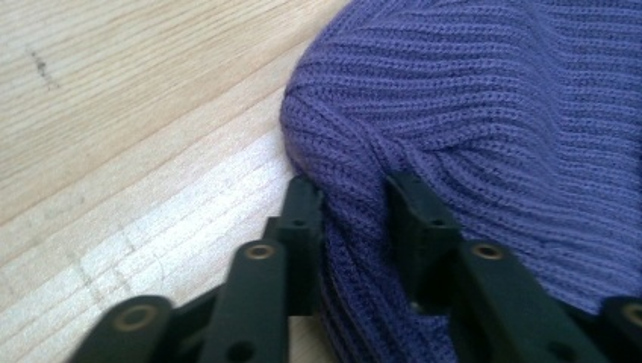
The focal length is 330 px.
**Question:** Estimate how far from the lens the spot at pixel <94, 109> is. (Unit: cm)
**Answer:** approximately 11.4 centimetres

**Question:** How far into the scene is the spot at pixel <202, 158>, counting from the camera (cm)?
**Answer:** approximately 11.6 centimetres

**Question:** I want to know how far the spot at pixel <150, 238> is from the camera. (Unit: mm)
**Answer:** approximately 109 millimetres

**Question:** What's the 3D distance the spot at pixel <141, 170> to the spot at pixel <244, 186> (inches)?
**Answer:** approximately 1.4 inches

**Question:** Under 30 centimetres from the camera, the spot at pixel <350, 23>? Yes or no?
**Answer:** yes

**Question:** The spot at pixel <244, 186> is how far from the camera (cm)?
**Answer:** approximately 11.6 centimetres

